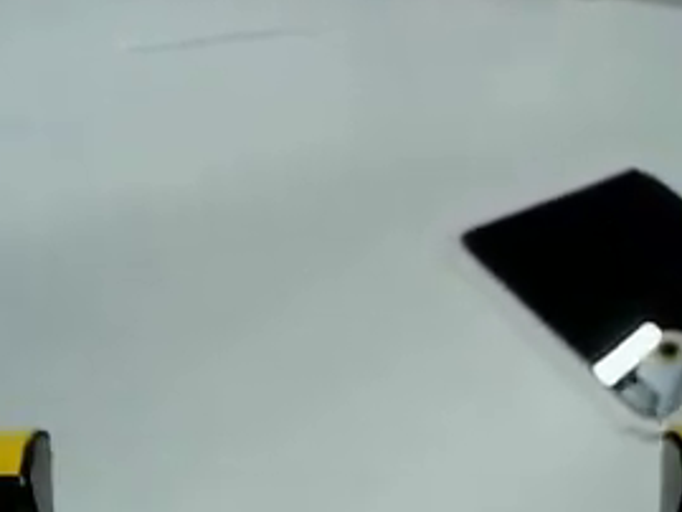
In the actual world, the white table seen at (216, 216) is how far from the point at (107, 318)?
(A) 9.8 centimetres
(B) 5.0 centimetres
A
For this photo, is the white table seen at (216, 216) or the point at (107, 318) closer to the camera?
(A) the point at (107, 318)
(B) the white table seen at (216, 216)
A
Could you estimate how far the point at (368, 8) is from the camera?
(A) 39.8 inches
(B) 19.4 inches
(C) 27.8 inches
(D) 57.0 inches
C
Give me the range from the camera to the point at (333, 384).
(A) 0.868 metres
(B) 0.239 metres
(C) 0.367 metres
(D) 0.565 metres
B
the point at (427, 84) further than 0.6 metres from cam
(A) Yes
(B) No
B
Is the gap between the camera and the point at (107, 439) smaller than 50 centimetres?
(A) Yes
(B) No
A
